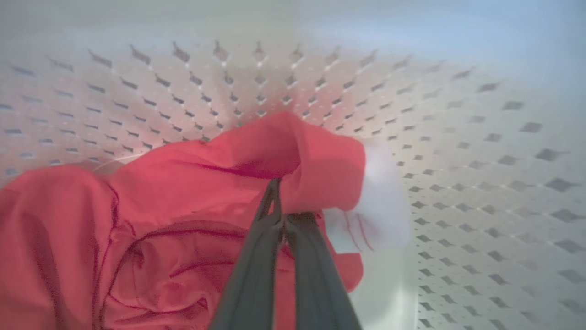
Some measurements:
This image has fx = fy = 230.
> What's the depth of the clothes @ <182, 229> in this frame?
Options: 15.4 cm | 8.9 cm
15.4 cm
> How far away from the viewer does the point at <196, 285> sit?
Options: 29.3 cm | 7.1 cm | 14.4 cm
14.4 cm
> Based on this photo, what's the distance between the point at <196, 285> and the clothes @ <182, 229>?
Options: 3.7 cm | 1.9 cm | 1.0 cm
3.7 cm
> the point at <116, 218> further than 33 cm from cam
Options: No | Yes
No
